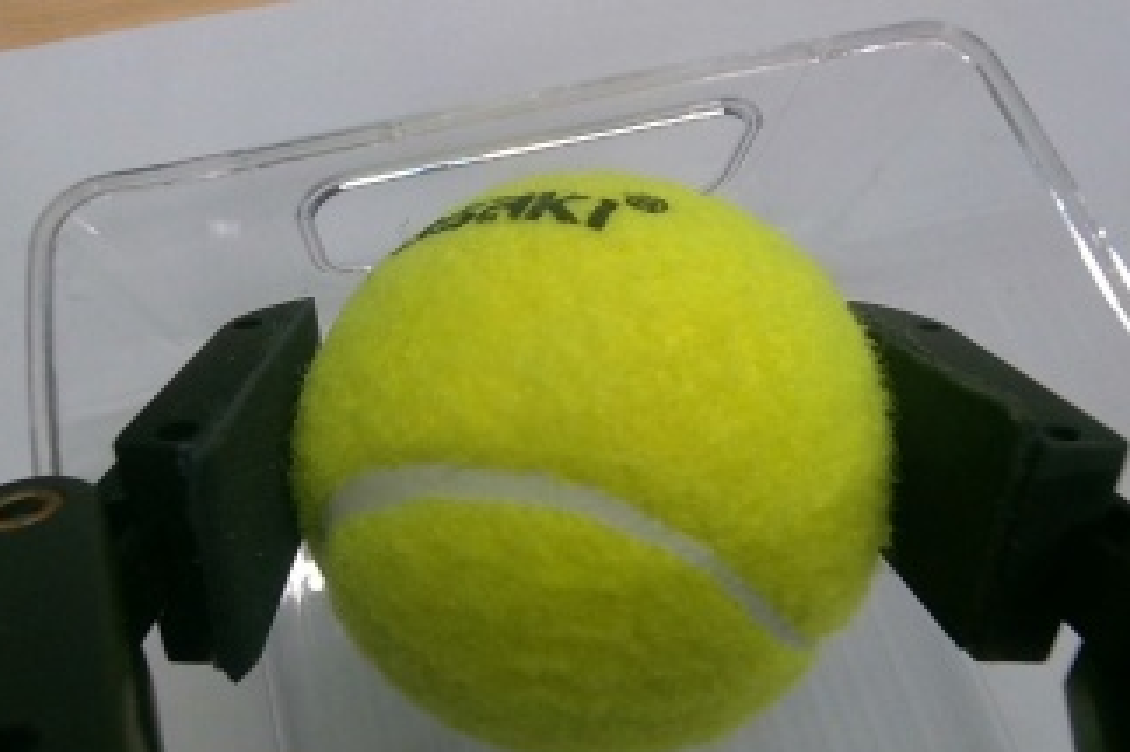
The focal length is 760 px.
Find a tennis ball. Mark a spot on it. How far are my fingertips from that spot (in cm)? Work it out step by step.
Where the fingertips would meet: at (562, 387), depth ≈ 10.8 cm
Tennis ball: at (592, 435), depth ≈ 7.0 cm
Ahead = object depth - fingertip depth = 7.0 - 10.8 = -3.8 cm
Right of the fingertips ≈ 0.1 cm
Down from the fingertips ≈ 0.6 cm
Total distance = √(ahead² + right² + down²) = √((-3.8)² + 0.1² + 0.6²) = 3.8 cm
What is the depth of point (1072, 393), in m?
0.192
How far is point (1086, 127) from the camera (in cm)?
22.1
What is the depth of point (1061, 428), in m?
0.076
